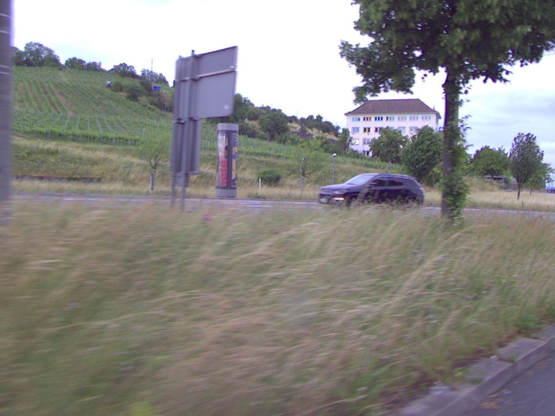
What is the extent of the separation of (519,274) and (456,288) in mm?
1655

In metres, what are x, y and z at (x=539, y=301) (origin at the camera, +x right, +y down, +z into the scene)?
(3.00, 1.03, 6.08)

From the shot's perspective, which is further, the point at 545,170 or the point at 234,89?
the point at 545,170

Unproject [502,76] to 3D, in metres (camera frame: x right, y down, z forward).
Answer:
(4.44, -2.51, 10.35)

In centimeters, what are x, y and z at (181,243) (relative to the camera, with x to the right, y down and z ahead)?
(-104, 37, 551)

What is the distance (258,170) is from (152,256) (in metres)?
54.7

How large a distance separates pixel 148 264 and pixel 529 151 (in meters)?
57.5

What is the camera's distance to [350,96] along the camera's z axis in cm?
1101

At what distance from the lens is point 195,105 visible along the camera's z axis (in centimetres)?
958

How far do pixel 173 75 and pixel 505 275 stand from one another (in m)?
6.89

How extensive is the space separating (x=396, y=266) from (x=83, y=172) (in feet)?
150

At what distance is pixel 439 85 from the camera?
1088cm

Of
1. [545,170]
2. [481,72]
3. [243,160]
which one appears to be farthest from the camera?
[545,170]

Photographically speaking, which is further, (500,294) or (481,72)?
(481,72)

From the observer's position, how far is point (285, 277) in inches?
187

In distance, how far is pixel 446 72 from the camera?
9802 mm

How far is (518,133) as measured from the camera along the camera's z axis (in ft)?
184

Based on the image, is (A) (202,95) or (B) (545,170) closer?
(A) (202,95)

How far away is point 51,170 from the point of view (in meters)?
47.3

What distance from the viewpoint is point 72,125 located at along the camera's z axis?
75.5m

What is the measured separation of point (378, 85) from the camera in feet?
34.4

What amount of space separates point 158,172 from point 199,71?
44735mm

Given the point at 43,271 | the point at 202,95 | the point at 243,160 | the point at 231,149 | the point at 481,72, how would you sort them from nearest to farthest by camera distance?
the point at 43,271 < the point at 202,95 < the point at 481,72 < the point at 231,149 < the point at 243,160
